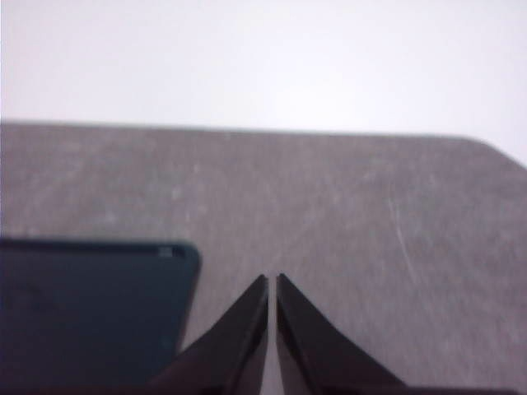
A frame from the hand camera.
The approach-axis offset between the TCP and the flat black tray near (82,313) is 13.4cm.
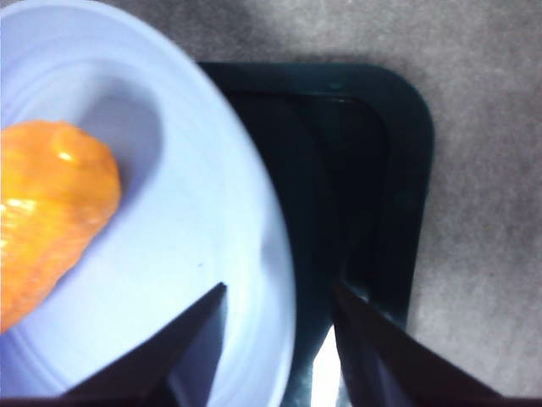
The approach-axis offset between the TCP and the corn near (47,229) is 1.8cm.
